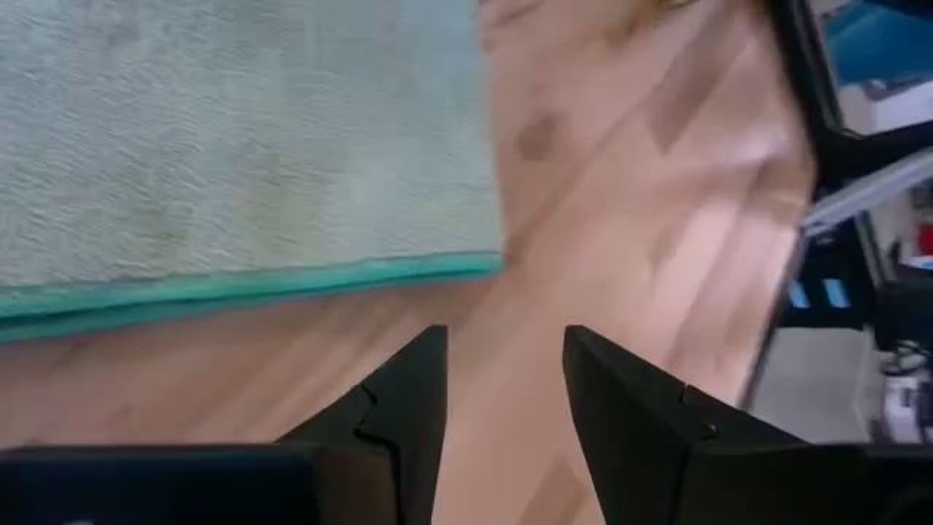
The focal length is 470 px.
The green towel @ (248, 158) — depth in inches? Number only.
5.6
How should I move — left/right, up/down — so the gripper aims at the green towel @ (248, 158) in inches? Number only. Use signs: + is left and down.
(3.1, -1.5)
